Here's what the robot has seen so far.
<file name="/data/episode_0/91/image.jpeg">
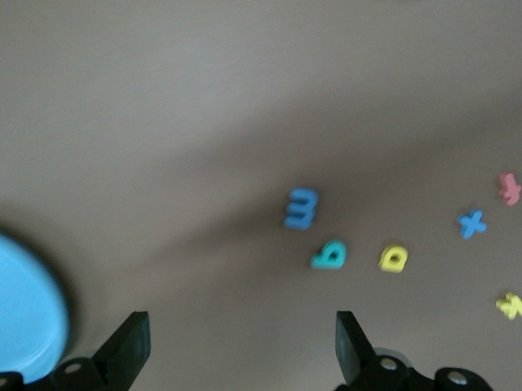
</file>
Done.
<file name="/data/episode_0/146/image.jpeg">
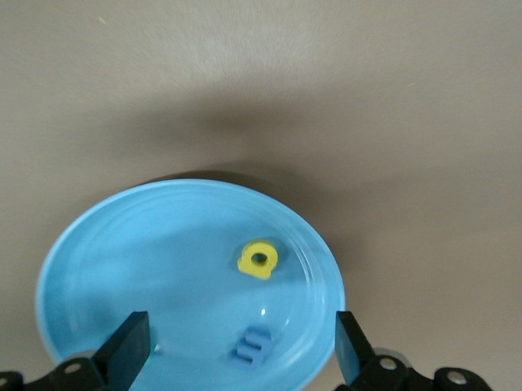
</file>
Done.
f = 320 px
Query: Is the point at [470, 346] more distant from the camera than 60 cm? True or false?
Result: false
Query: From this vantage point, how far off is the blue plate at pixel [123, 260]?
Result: The camera is 21.2 cm from the blue plate at pixel [123, 260].
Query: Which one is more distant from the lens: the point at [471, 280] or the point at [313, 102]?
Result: The point at [471, 280] sits farther back.
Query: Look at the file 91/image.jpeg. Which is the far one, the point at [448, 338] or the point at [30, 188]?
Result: The point at [448, 338], by depth.
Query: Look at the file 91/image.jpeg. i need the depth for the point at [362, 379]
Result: Somewhere near 9.7 cm.
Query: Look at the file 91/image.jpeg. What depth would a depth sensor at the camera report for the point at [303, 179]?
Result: Approximately 29.8 cm.
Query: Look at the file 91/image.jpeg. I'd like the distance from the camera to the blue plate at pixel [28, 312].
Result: That's 30.7 cm.
